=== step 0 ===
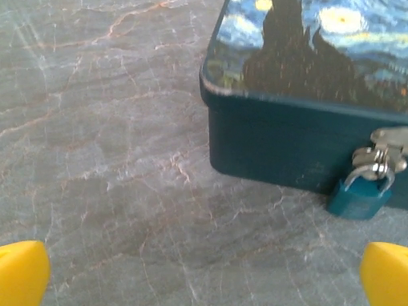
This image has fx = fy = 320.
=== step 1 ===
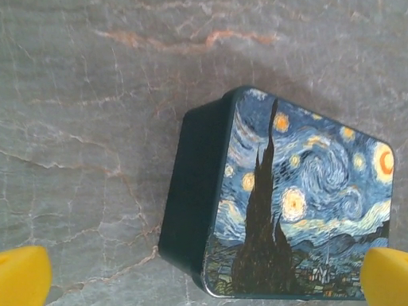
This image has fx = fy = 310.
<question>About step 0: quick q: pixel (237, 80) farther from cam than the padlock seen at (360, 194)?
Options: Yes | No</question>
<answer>No</answer>
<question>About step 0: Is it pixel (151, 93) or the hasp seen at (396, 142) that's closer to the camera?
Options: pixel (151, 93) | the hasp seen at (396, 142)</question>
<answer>the hasp seen at (396, 142)</answer>
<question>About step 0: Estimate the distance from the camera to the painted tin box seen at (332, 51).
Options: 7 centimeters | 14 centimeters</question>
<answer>14 centimeters</answer>
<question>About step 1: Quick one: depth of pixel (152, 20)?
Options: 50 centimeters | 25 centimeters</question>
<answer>25 centimeters</answer>
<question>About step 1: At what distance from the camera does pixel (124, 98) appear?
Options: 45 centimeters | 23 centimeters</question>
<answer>23 centimeters</answer>
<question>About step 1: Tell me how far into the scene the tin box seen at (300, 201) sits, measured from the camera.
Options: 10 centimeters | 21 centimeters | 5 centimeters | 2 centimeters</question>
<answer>21 centimeters</answer>
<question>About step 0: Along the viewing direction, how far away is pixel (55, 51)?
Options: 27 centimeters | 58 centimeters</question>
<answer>27 centimeters</answer>
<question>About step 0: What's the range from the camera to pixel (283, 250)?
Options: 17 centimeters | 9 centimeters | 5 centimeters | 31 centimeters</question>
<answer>17 centimeters</answer>
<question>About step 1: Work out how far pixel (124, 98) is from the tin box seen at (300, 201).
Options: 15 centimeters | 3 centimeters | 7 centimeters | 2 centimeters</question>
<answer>15 centimeters</answer>
